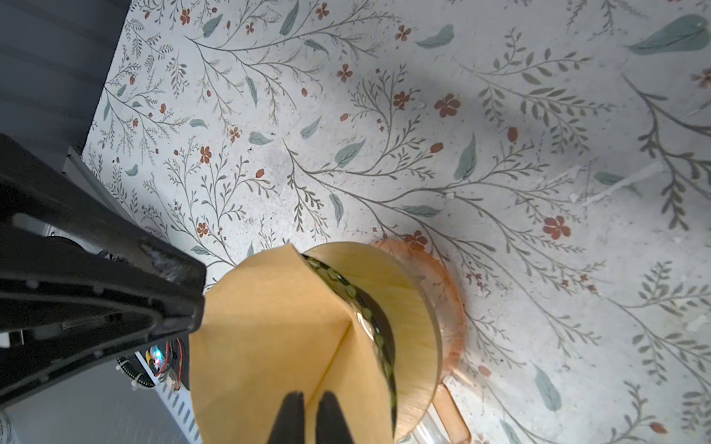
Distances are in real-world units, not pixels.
The straight-line distance between the spot at (13, 377) and the spot at (420, 6) is 31.0cm.
The 3D distance between the spot at (180, 312) and the spot at (199, 228) comes to 29.2cm.
From the lens, the spot at (420, 6) is about 28.0cm away.
A string stretched from the spot at (106, 315) to the spot at (695, 12) would measure 31.8cm.
The spot at (199, 228) lies at roughly 37.9cm from the camera.
